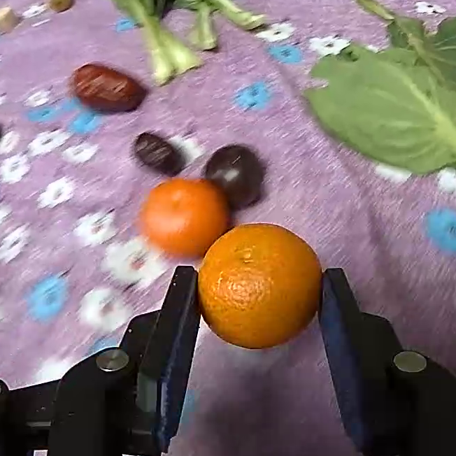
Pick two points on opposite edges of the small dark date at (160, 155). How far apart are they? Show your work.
True span ≈ 2.8 cm
Opposite edges: (136, 139), (183, 170)
Span in pixels = √((183 − 136)² + (170 − 139)²) = 56 px
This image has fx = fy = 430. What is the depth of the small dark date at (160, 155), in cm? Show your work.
Distance = focal length × true span / span in pixels = 430 × 2.8 / 56 = 21.5 cm
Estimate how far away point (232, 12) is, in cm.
29.6
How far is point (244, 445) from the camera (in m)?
0.12
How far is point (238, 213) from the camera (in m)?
0.19
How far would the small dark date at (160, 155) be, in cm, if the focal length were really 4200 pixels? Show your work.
Distance = focal length × true span / span in pixels = 4200 × 2.8 / 56 = 210.0 cm
